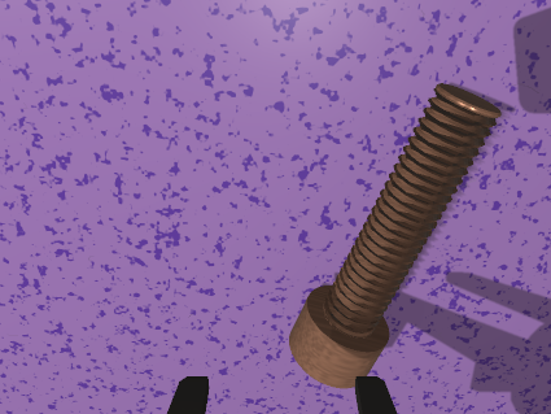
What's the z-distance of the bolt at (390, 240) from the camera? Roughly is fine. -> Its depth is about 15 cm.
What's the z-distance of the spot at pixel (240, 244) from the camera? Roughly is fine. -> Its depth is about 18 cm.
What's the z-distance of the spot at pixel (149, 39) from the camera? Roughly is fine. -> Its depth is about 15 cm.
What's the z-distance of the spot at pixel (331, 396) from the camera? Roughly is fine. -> Its depth is about 22 cm.
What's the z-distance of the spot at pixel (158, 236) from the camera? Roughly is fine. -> Its depth is about 18 cm.
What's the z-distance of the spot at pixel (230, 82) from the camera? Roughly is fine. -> Its depth is about 15 cm.
